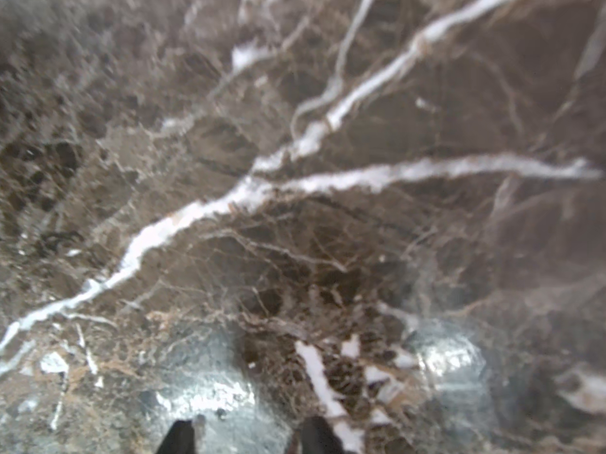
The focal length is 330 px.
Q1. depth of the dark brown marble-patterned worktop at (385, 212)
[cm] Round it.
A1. 11cm

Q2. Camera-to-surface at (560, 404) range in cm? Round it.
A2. 10cm

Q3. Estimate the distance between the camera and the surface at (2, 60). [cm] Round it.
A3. 11cm

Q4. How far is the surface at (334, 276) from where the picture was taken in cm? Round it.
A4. 11cm

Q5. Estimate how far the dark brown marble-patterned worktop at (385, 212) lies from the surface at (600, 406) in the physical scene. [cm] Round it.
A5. 8cm

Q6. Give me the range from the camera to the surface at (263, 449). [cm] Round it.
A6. 11cm

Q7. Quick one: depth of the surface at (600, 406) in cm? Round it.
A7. 10cm

